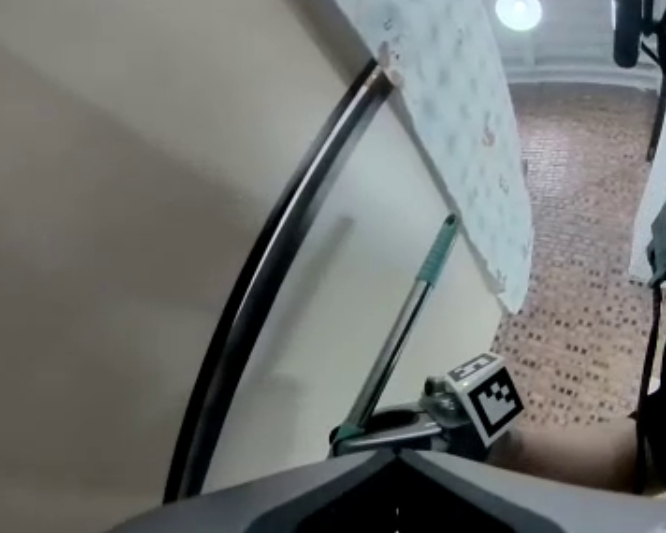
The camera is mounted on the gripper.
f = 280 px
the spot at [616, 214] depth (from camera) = 188.6 cm
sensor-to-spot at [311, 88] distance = 29.0 cm
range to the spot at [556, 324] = 187.9 cm
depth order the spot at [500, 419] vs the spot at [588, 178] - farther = the spot at [588, 178]
